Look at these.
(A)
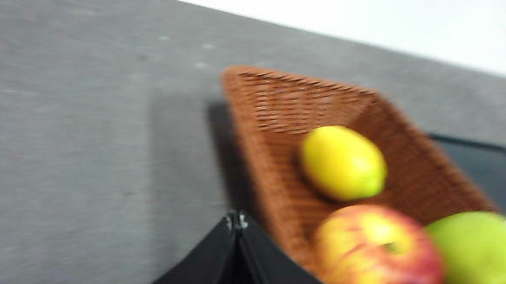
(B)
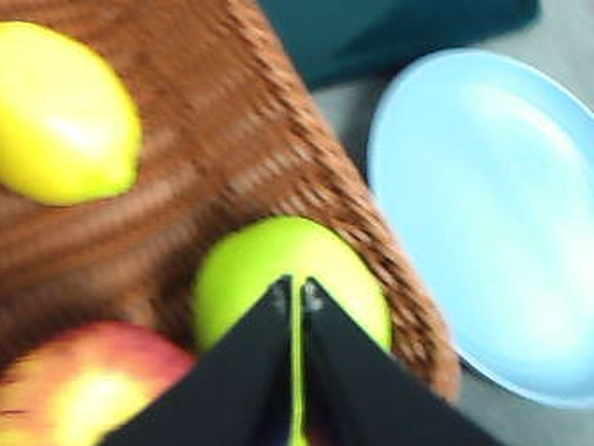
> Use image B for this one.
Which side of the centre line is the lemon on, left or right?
left
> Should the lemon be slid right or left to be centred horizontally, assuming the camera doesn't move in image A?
left
